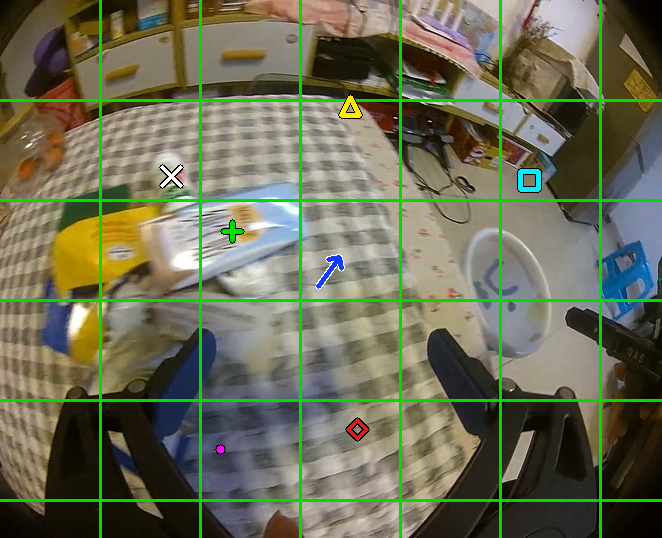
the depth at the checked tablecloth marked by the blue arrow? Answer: The camera is 224 mm from the checked tablecloth marked by the blue arrow.
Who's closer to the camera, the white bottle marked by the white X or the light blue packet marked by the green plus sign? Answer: The light blue packet is nearer.
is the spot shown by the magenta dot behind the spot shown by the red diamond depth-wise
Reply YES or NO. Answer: NO
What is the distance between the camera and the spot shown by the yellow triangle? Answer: 379 mm.
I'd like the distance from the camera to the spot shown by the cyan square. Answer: It's about 1110 mm away.
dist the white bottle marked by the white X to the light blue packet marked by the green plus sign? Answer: Estimated: 99 mm.
